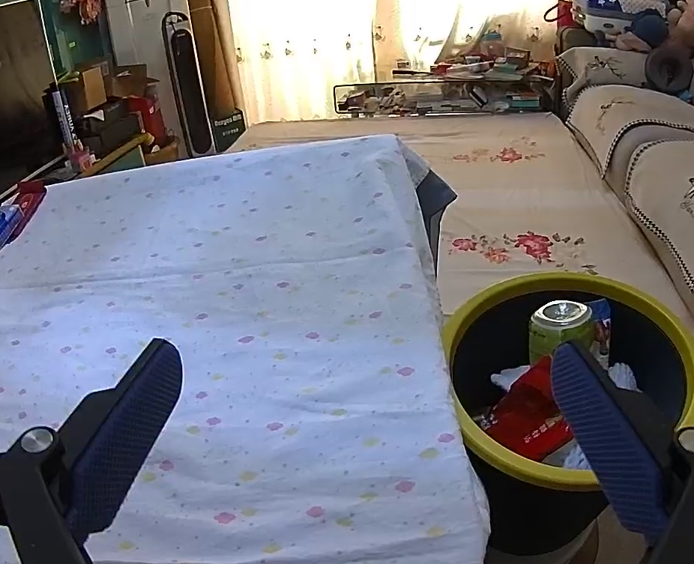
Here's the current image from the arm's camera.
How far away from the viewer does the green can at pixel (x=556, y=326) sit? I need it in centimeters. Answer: 35.1 centimeters
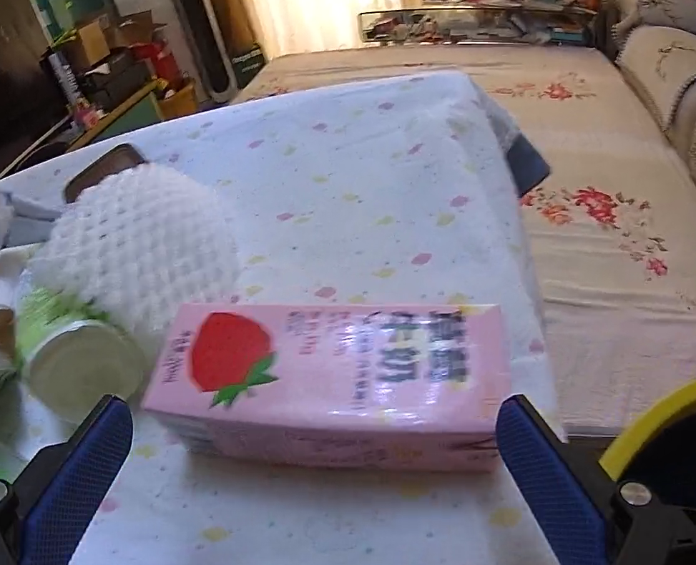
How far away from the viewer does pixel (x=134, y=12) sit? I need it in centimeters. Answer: 190.4 centimeters
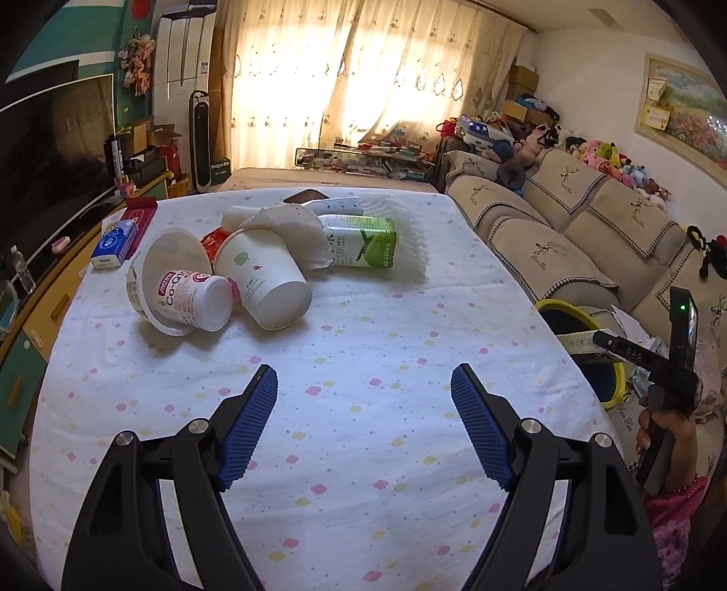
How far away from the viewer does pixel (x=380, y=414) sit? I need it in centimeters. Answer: 19.9 centimeters
